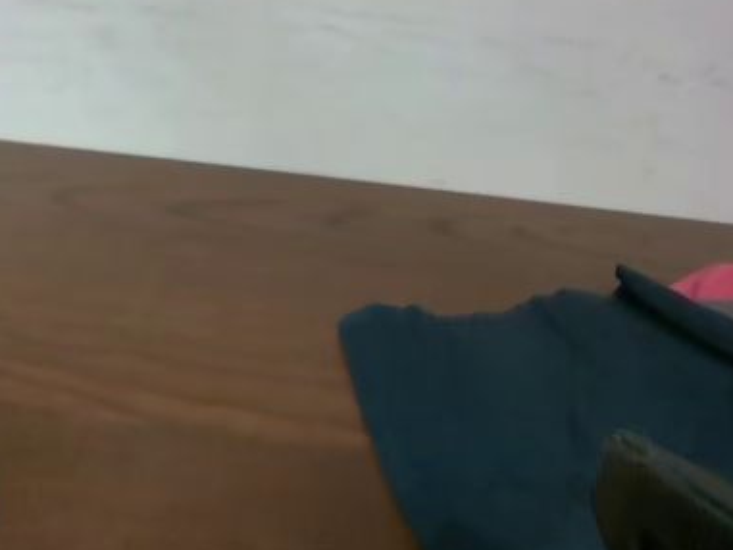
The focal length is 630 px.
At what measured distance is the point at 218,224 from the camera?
0.494 metres

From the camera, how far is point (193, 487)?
28.3cm

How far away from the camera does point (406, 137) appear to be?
1.929 ft

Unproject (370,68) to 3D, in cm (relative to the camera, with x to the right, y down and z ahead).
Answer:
(0.3, -18.4, 55.5)

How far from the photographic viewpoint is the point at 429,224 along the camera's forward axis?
0.546m

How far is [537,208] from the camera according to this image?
0.605 metres

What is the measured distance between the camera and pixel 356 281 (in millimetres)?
452

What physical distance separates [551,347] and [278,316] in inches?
6.69

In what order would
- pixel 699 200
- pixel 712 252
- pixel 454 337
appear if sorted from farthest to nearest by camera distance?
pixel 699 200, pixel 712 252, pixel 454 337

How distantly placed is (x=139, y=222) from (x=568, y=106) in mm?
387

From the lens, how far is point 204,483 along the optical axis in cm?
28.7

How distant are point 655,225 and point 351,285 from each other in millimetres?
323

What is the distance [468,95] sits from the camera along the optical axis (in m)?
0.569

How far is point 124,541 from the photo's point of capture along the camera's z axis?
25.5cm

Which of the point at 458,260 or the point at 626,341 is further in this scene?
the point at 458,260

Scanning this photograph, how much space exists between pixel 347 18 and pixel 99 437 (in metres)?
0.400

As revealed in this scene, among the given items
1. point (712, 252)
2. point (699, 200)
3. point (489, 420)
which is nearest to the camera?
point (489, 420)

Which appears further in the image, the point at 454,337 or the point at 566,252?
the point at 566,252

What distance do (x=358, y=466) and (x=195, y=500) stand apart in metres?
0.081

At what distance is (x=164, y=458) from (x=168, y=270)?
6.68 inches

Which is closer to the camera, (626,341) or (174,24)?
(626,341)

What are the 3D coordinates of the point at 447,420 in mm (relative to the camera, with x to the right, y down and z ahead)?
(41, 76, 340)

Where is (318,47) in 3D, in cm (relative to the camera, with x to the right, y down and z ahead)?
(-4.3, -20.1, 54.4)
